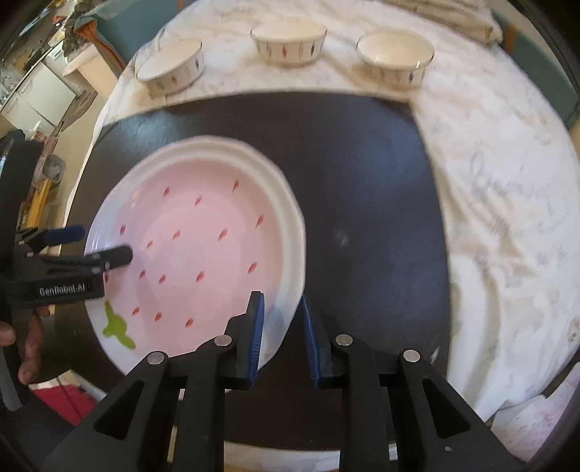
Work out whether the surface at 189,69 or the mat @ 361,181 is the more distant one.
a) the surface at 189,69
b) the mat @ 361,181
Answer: a
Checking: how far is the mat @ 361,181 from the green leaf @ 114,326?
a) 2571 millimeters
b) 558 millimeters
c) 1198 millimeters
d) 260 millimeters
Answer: d
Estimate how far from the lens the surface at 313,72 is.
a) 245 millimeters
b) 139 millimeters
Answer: a
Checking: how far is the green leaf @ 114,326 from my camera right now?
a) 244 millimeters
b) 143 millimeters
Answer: b
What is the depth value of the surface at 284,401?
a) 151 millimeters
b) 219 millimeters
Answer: a
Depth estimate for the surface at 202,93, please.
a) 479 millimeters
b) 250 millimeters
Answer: b
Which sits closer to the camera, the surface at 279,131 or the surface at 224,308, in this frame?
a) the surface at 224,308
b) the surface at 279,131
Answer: a
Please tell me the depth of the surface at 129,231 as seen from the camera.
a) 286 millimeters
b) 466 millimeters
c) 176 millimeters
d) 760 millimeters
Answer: c
